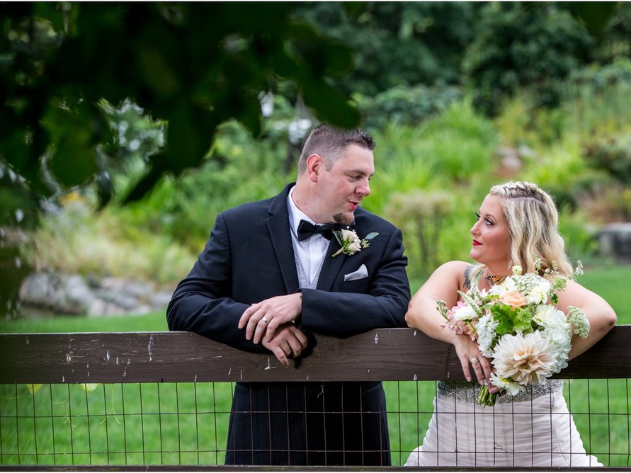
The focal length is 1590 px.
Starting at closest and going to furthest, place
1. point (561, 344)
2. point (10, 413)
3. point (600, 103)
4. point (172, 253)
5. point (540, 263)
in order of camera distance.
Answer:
point (10, 413) → point (561, 344) → point (540, 263) → point (172, 253) → point (600, 103)

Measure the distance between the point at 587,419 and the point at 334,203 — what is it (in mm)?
5732

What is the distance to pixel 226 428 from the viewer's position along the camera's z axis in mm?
10973

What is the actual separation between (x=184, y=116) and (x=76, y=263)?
18.7 metres

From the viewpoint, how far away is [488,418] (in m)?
5.74

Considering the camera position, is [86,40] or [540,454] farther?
[540,454]

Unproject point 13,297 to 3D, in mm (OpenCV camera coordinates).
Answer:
(-621, 125, 3266)

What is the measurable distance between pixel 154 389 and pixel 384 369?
8.19 metres

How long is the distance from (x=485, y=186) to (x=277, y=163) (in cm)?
378

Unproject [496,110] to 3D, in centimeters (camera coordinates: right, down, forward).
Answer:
(354, -247, 3099)

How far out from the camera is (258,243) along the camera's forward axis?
18.5ft

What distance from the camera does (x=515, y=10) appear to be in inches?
1242

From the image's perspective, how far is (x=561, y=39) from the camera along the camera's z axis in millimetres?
32249

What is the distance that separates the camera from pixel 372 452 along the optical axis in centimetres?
547

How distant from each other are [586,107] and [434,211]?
844cm

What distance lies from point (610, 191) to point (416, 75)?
13273 mm

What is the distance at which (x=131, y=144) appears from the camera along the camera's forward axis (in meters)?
17.5

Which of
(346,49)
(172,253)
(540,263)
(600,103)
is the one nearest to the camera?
(346,49)

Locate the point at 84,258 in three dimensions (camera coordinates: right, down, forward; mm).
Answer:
(-3001, 290, 20623)

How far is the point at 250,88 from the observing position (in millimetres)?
2345

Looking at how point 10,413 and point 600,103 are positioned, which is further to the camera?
point 600,103

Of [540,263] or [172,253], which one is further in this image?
[172,253]

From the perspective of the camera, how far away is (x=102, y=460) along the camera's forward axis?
9758 millimetres
